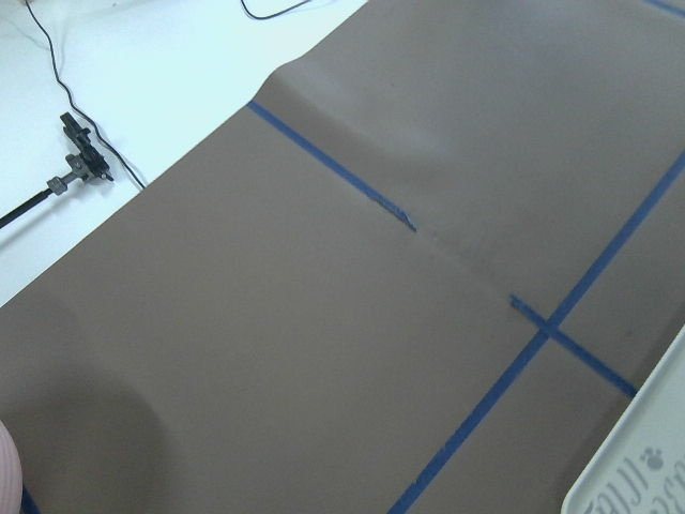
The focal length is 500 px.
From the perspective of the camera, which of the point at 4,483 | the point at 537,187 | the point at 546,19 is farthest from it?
the point at 546,19

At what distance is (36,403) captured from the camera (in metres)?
0.446

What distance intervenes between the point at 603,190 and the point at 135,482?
0.530m

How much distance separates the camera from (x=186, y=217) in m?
0.536

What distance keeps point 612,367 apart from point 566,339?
0.142 ft

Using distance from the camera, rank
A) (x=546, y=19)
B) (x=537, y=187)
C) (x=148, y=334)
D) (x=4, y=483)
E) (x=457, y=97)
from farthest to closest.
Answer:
(x=546, y=19) → (x=457, y=97) → (x=537, y=187) → (x=148, y=334) → (x=4, y=483)

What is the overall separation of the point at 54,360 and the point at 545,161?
54.1 cm

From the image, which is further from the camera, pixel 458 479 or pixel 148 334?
pixel 148 334

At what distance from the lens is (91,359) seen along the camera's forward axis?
465 mm

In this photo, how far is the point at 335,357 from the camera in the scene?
1.489ft

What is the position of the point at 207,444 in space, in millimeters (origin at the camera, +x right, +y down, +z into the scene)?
(-116, 158, 424)

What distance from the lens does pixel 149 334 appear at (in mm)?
474

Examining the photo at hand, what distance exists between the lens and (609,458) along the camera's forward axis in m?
0.399

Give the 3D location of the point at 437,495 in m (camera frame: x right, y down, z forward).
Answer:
(0.075, 0.187, 0.395)

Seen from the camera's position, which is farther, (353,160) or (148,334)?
(353,160)

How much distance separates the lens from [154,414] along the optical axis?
1.435 feet

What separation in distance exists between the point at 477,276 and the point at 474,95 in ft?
0.801

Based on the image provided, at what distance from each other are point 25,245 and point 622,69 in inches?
28.61

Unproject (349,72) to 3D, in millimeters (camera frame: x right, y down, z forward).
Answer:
(8, -236, 627)

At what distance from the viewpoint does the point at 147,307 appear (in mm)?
487

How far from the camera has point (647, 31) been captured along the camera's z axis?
64.2cm

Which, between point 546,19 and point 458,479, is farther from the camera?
point 546,19

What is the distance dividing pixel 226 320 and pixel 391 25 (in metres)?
0.454
